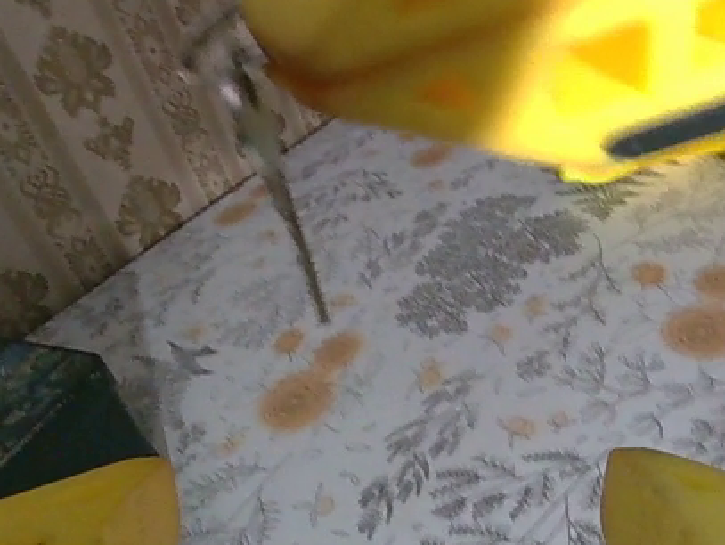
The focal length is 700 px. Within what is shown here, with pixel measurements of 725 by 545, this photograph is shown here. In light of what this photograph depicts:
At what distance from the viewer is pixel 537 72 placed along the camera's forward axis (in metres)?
0.063

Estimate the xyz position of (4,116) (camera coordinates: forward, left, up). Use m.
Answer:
(0.527, 0.274, 0.119)

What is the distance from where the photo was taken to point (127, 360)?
1.591ft

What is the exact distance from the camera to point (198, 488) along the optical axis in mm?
368

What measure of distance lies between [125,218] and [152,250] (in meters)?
0.037

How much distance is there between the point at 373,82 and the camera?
0.201 feet

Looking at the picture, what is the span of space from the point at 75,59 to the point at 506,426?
44.8cm

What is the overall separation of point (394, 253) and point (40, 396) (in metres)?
0.251

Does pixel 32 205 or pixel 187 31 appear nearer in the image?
pixel 32 205

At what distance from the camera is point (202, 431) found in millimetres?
402

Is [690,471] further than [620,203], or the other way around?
[620,203]

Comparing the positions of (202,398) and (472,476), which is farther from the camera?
(202,398)

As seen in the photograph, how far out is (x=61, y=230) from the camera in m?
0.575

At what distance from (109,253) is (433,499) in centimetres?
40.4

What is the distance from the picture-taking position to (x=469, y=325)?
1.335ft

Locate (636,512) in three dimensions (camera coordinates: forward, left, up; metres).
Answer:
(0.083, -0.033, -0.028)

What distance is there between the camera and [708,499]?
0.249 ft

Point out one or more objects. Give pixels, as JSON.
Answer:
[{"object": "key", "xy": [278, 189]}]
